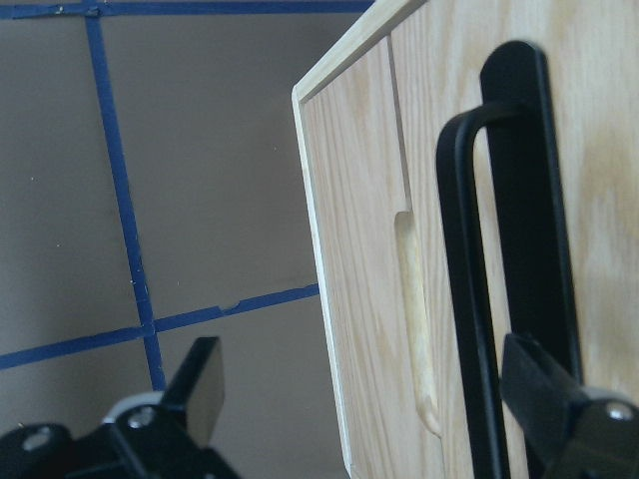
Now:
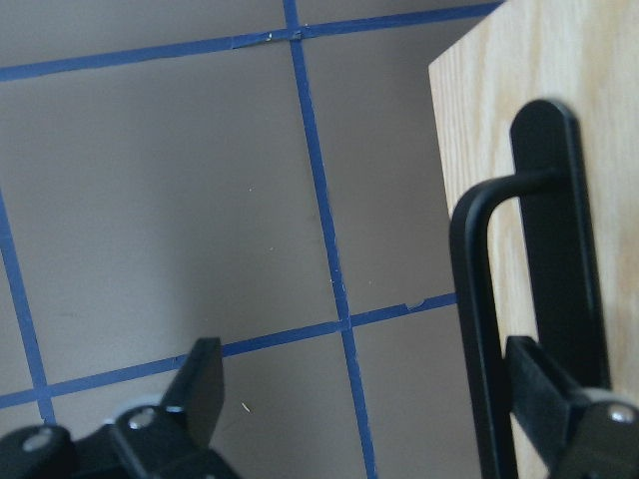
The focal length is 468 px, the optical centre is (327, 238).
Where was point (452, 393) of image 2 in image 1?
[270, 400]
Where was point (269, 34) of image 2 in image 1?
[59, 7]
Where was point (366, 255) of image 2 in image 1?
[174, 254]
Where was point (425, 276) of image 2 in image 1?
[240, 277]
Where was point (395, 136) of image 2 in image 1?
[207, 128]
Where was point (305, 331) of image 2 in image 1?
[99, 338]
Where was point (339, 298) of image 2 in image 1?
[142, 301]
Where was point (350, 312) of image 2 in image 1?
[155, 316]
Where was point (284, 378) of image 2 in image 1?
[73, 392]
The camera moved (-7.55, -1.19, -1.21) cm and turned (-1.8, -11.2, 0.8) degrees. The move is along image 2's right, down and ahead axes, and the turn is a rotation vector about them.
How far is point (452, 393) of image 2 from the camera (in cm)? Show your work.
In image 1: (270, 400)
Lens distortion: small
Without the rotation = (270, 400) rotated by (1.8, 11.2, -0.8) degrees = (364, 383)
Shift in x = 364 - 452 = -88 px
Pixels from centre = 364 - 327 = 37 px
Depth = (focal length * move right - pixels from centre * move ahead) / shift = (468 * (-7.55) - 37 * (-1.21)) / (-88) = (-3533.4 - (-44.77)) / (-88) = -3488.63 / (-88) = 39.6 cm
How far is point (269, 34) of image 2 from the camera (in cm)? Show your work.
In image 1: (59, 7)
Lens distortion: small
Without the rotation = (59, 7) rotated by (1.8, 11.2, -0.8) degrees = (164, 12)
Shift in x = 164 - 269 = -105 px
Pixels from centre = 164 - 327 = -163 px
Depth = (focal length * move right - pixels from centre * move ahead) / shift = (468 * (-7.55) - (-163) * (-1.21)) / (-105) = (-3533.4 - 197.23) / (-105) = -3730.63 / (-105) = 35.5 cm
